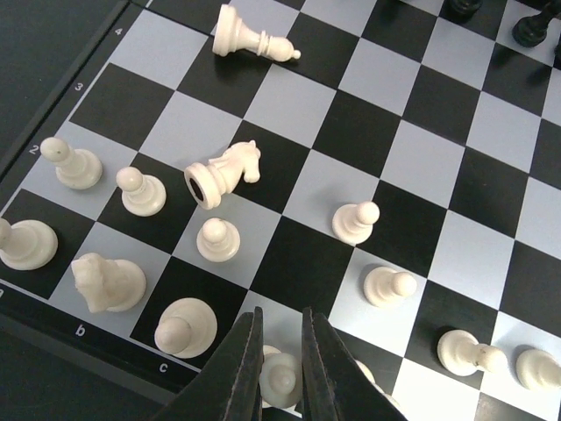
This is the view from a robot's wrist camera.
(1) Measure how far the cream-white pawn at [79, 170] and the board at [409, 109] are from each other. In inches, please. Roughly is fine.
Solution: About 5in.
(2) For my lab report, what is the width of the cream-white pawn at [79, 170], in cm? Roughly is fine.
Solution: 2cm wide.
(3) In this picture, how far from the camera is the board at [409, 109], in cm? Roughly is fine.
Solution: Looks like 15cm.
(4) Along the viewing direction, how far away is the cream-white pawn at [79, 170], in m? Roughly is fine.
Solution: The cream-white pawn at [79, 170] sits about 0.12m away.
